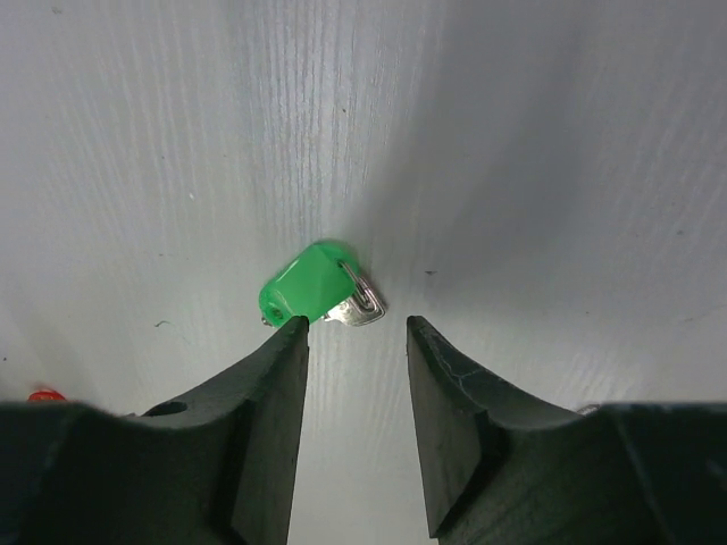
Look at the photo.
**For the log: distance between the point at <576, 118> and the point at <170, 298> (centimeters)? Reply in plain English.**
Somewhere around 16.5 centimetres.

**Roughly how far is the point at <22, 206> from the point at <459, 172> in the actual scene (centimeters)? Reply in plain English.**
17.3 centimetres

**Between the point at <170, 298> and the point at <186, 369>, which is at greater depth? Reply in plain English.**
the point at <186, 369>

